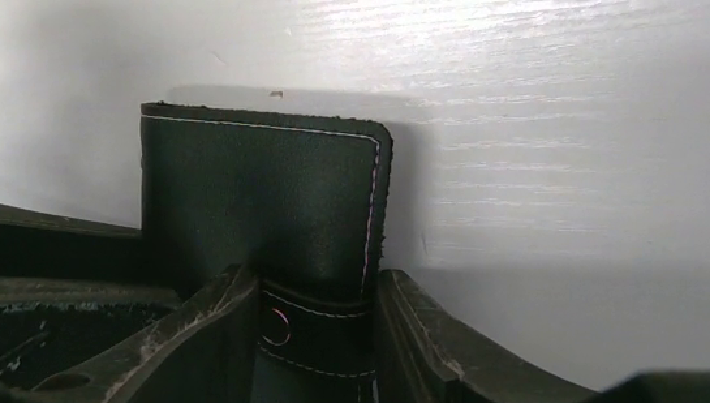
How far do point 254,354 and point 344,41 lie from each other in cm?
8.2

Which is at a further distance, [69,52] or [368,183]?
[69,52]

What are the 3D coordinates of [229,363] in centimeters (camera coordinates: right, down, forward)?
(-2.4, 3.1, 10.6)

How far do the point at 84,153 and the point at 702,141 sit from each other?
0.602 ft

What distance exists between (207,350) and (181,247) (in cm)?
7.3

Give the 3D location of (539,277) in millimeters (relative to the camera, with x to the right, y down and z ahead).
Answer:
(44, 18, 135)

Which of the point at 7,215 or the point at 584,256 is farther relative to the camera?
the point at 7,215

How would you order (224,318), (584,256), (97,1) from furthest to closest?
(97,1) > (584,256) > (224,318)

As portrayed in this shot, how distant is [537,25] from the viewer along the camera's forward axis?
12.3 cm

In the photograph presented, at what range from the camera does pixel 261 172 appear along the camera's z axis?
0.474 feet

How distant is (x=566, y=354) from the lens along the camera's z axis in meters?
0.14

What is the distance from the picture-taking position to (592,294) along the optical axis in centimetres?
13.0

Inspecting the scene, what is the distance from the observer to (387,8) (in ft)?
0.45

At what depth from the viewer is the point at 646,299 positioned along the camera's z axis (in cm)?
12.5

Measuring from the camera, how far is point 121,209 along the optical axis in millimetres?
192

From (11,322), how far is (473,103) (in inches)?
4.74

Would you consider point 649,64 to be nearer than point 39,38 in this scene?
Yes

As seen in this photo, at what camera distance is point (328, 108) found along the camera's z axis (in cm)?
14.9

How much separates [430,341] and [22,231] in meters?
0.12

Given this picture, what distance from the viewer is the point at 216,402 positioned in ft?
0.31

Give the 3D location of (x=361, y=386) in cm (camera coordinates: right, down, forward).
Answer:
(0.2, 4.9, 14.7)

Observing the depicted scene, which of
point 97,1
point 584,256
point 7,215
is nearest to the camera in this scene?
point 584,256
